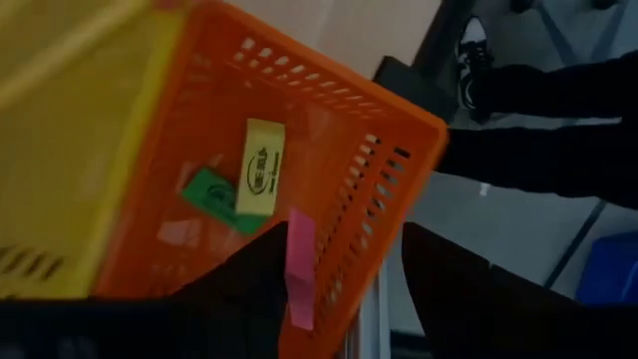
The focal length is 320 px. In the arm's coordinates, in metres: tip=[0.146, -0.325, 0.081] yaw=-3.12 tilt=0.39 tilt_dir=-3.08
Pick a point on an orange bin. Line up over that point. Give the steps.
Orange bin: at (229, 130)
Spot straight below the gripper: (280, 169)
Gap right in the image: about -0.025 m
Gap up in the image: about 0.025 m
Image right, in the arm's axes = (cos(yaw), sin(yaw)) = (cos(-3.12), sin(-3.12)) = (-1.000, -0.022)
Image up, in the arm's axes = (-sin(yaw), cos(yaw)) = (0.022, -1.000)
Move = gap right * image right + gap up * image up = -0.025 * (-1.000, -0.022) + 0.025 * (0.022, -1.000) = (0.026, -0.024) m
Goal = tip + move = (0.146, -0.325) + (0.026, -0.024) = (0.172, -0.349) m
Length of the move = sqrt(0.026^2 + (-0.024)^2) = 0.035 m
Already lined up (within 0.02 m)? 0.035 >= 0.02, so no
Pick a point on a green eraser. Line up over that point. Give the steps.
Green eraser: at (215, 197)
Spot straight below the gripper: (280, 169)
Gap right in the image: about -0.037 m
Gap up in the image: about -0.009 m
Image right, in the arm's axes = (cos(yaw), sin(yaw)) = (cos(-3.12), sin(-3.12)) = (-1.000, -0.022)
Image up, in the arm's axes = (-sin(yaw), cos(yaw)) = (0.022, -1.000)
Move = gap right * image right + gap up * image up = -0.037 * (-1.000, -0.022) + (-0.009) * (0.022, -1.000) = (0.037, 0.010) m
Goal = tip + move = (0.146, -0.325) + (0.037, 0.010) = (0.183, -0.315) m
Length of the move = sqrt(0.037^2 + 0.010^2) = 0.038 m
Already lined up (within 0.02 m)? 0.038 >= 0.02, so no
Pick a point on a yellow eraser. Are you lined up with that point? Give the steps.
Yellow eraser: at (258, 167)
Spot straight below the gripper: (280, 169)
Gap right in the image: about -0.015 m
Gap up in the image: about 0.006 m
Image right, in the arm's axes = (cos(yaw), sin(yaw)) = (cos(-3.12), sin(-3.12)) = (-1.000, -0.022)
Image up, in the arm's axes = (-sin(yaw), cos(yaw)) = (0.022, -1.000)
Move = gap right * image right + gap up * image up = -0.015 * (-1.000, -0.022) + 0.006 * (0.022, -1.000) = (0.015, -0.006) m
Goal = tip + move = (0.146, -0.325) + (0.015, -0.006) = (0.161, -0.331) m
Length of the move = sqrt(0.015^2 + (-0.006)^2) = 0.016 m
Lined up (within 0.02 m)? 0.016 < 0.02, so yes
